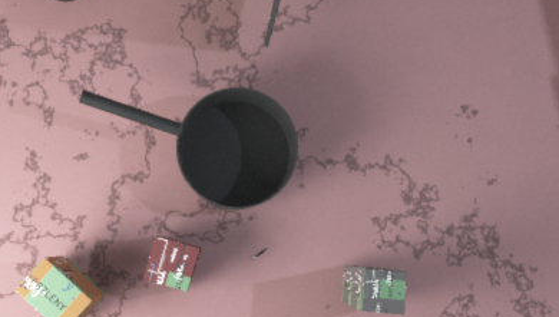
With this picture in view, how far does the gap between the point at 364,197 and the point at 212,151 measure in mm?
280

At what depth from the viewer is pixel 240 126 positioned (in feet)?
4.88

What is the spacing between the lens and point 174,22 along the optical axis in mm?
1503

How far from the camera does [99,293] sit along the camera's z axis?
1.39 metres

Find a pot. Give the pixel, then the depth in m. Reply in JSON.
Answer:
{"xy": [225, 144], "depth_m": 1.484}

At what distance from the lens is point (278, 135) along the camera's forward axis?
1.49 metres

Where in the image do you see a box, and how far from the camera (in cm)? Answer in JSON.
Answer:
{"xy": [60, 291], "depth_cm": 127.4}

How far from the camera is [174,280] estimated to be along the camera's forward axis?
52.76 inches

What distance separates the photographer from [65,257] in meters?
1.43

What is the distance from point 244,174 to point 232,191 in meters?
0.04

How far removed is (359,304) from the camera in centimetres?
129.8

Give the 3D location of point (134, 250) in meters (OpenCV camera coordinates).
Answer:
(-0.253, 0.159, 1.459)

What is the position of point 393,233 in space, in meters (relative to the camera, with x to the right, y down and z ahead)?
(0.199, 0.131, 1.494)

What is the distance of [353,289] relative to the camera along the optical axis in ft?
4.47
